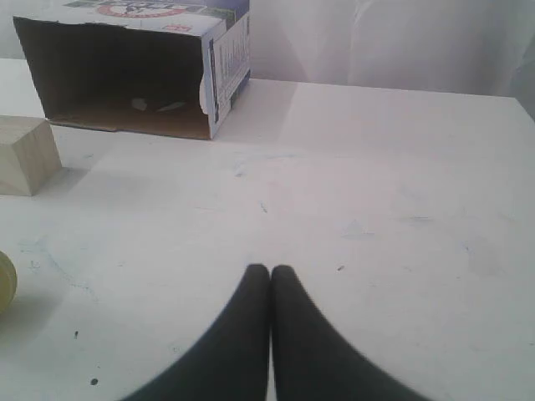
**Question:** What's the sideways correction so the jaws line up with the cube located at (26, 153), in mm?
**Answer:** left by 248

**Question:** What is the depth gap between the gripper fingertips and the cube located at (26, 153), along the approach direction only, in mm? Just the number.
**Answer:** 320

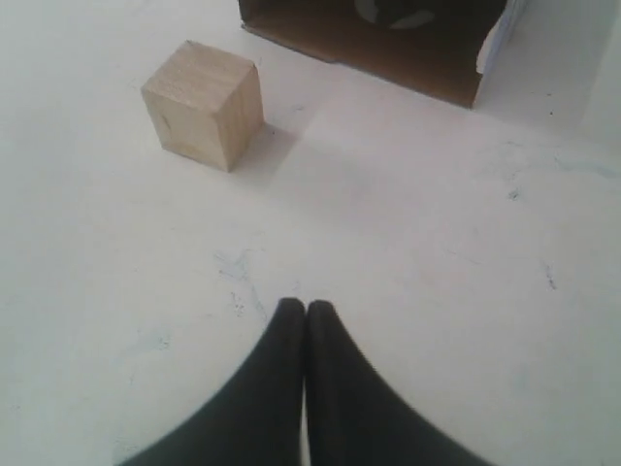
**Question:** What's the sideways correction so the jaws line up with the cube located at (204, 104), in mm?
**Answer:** left by 73

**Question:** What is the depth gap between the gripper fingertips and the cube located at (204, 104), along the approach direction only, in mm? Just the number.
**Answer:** 253

